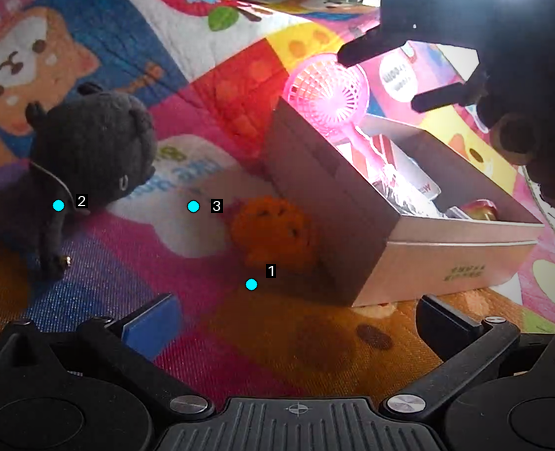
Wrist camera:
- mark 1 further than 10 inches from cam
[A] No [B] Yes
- A
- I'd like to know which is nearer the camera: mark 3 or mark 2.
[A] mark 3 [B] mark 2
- B
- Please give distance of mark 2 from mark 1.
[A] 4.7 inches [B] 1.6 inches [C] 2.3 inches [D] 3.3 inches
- A
